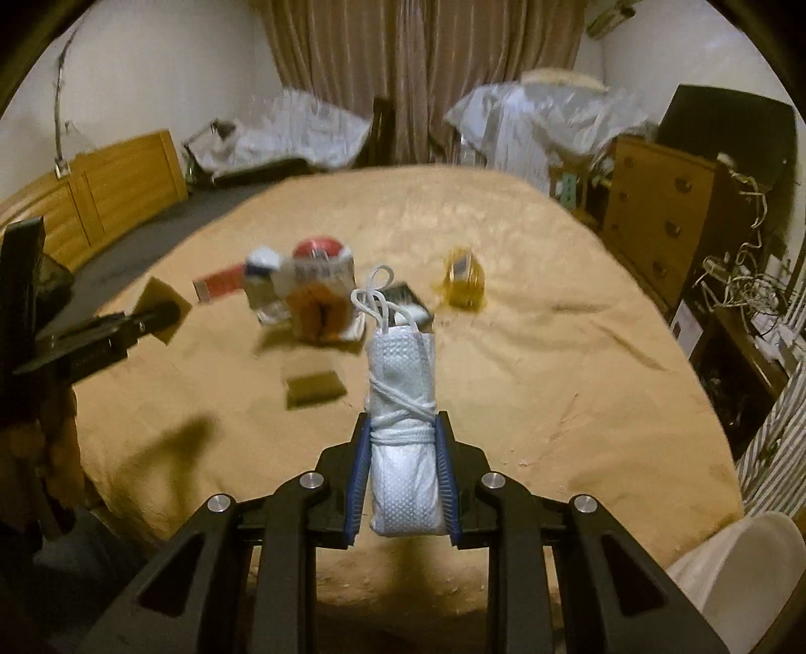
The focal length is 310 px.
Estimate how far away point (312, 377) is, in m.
0.24
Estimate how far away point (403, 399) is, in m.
0.11
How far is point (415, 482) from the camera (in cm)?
9.8
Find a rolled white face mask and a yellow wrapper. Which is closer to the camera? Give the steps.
Rolled white face mask: pixel (403, 427), depth ≈ 10.9 cm
Yellow wrapper: pixel (464, 281), depth ≈ 32.4 cm
Depths: 10.9 < 32.4
Answer: rolled white face mask
